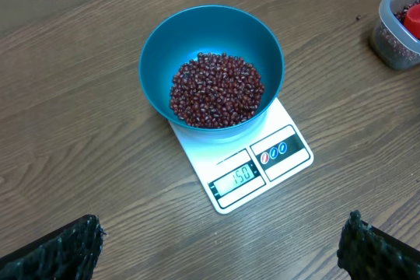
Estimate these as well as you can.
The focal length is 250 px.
(1) In the wrist camera image, what side-to-side and up-down translation aligns the tool tip with the bowl at <153, 53> (centimetres)? Roughly is fine.
Solution: 9 cm to the left, then 3 cm up
(2) What advance is still needed to bring the fingertips level with the scale at <282, 163> (centimetres)? Roughly is fine.
Solution: around 22 cm
(3) do i go right to grab the scale at <282, 163>?
Solution: yes
(4) Estimate how much forward motion is left before the fingertips draw level with the bowl at <153, 53>. Measure in centimetres. Roughly is fine.
Solution: around 26 cm
